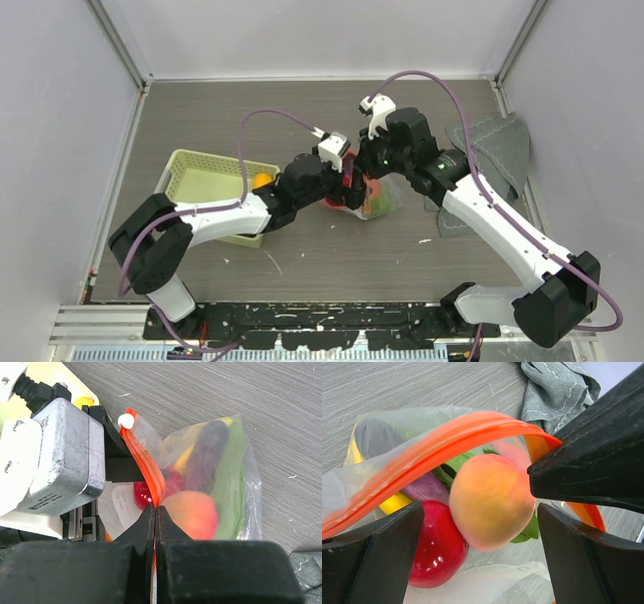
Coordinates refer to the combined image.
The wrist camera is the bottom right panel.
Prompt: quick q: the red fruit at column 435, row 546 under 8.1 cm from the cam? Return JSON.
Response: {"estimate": false}

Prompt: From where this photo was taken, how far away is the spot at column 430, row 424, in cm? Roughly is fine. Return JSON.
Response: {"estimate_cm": 30}

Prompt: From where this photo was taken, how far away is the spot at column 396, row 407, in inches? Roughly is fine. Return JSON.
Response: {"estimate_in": 12}

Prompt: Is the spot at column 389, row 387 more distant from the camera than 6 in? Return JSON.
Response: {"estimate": true}

